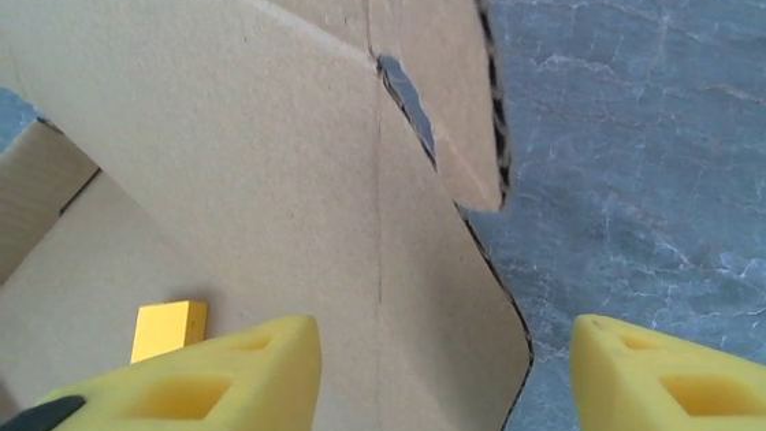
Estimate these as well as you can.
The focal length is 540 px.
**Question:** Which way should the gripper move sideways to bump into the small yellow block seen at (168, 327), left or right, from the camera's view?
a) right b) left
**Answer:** b) left

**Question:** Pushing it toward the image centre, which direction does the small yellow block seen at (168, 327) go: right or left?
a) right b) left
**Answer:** a) right

